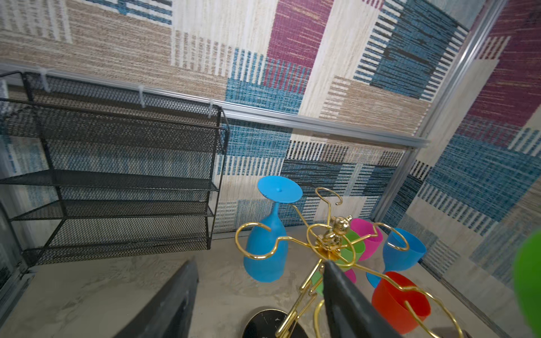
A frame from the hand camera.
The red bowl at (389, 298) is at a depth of 357 mm.
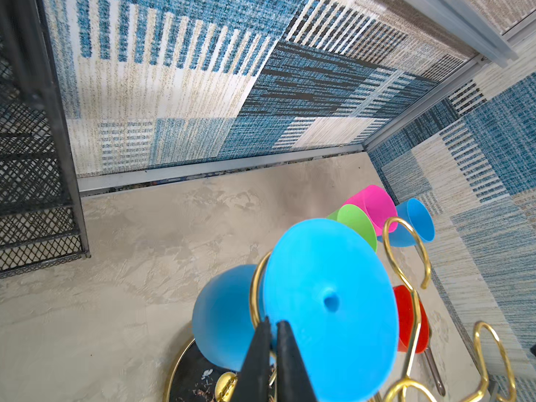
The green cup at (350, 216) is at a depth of 403 mm.
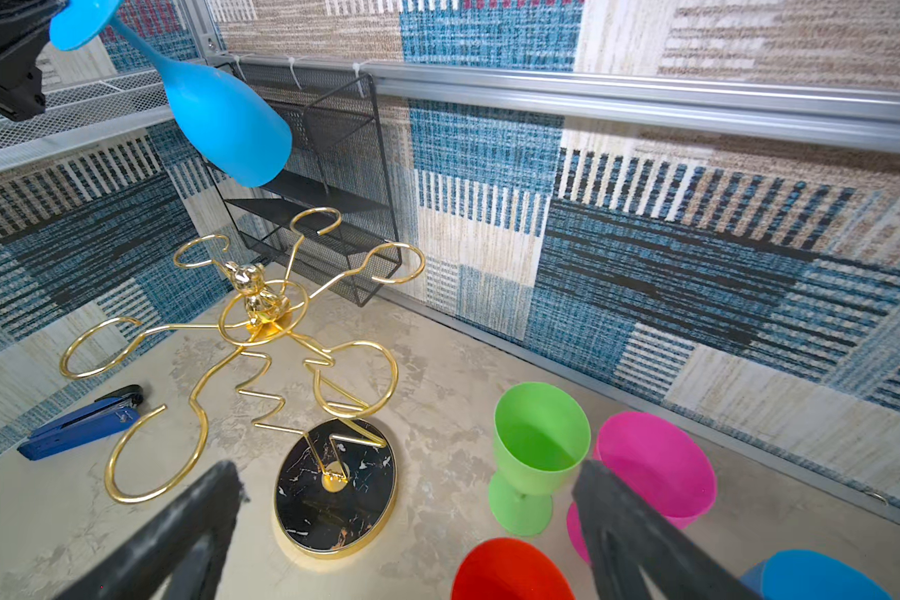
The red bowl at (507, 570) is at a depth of 270 mm.
